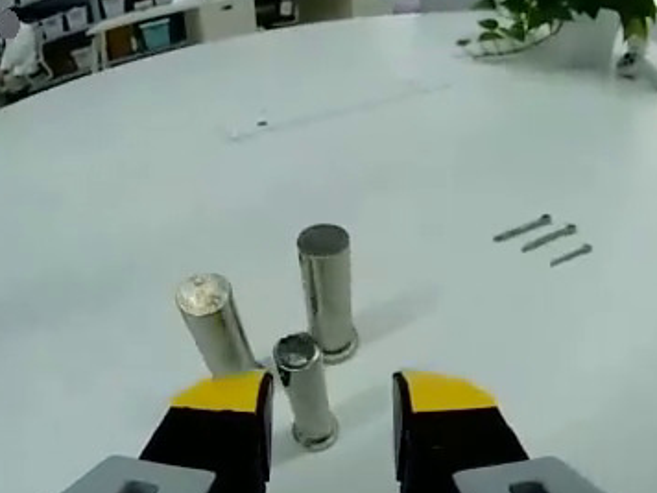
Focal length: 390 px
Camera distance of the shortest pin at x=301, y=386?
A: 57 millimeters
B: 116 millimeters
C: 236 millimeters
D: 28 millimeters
B

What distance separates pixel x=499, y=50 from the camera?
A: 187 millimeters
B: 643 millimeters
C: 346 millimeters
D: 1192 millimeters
B

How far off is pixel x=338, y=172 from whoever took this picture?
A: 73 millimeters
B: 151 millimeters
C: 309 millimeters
C

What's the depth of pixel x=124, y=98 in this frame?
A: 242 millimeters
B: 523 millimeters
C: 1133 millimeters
B

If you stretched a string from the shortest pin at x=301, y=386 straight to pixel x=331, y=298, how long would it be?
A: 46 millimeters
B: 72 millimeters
A

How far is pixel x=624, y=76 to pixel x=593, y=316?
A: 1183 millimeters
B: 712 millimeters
B

